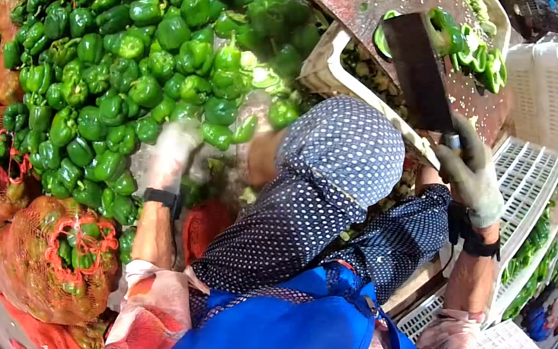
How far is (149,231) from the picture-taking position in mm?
334

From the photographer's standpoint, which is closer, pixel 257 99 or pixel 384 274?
pixel 384 274

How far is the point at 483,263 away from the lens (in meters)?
0.221

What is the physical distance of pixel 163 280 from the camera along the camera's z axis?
267 millimetres

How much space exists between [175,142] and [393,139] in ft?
1.112

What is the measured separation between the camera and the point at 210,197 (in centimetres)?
62.8

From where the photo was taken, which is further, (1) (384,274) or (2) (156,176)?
(1) (384,274)

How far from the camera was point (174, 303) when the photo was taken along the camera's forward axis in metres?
0.221

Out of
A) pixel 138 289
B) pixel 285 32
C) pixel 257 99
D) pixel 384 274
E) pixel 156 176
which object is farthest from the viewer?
pixel 257 99

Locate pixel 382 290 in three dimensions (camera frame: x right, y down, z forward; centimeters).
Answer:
(21.1, 23.6, 42.2)

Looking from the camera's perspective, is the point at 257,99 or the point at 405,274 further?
the point at 257,99

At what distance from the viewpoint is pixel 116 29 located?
422mm

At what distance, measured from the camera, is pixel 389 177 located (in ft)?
0.733

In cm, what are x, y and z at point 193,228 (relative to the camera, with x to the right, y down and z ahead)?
(-23.8, 15.1, 64.3)

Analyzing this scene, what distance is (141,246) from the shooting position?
0.317m

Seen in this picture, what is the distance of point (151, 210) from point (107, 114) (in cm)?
27.1

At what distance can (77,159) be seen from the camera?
44.4cm

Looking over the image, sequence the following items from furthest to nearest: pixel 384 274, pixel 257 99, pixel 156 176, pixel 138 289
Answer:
pixel 257 99, pixel 384 274, pixel 156 176, pixel 138 289

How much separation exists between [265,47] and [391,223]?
0.494 meters

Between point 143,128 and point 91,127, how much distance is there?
0.136 meters

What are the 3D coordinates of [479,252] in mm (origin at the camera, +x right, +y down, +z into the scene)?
(264, 102, 226)

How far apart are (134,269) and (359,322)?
312mm

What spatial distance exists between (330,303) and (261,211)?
0.137m
